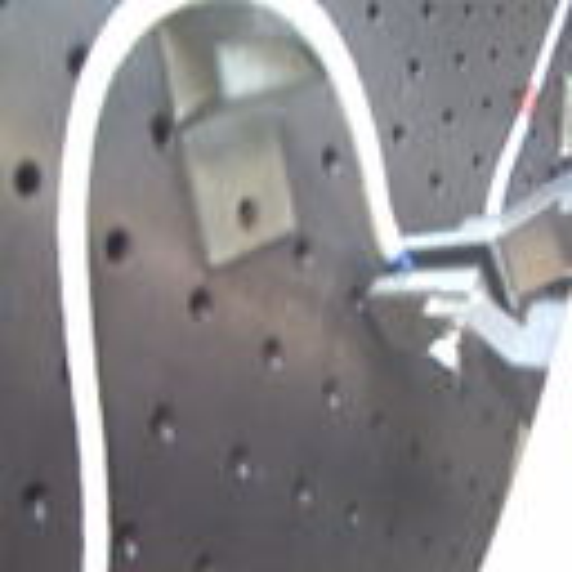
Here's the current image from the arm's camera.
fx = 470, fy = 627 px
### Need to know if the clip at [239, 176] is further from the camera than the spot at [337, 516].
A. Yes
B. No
B

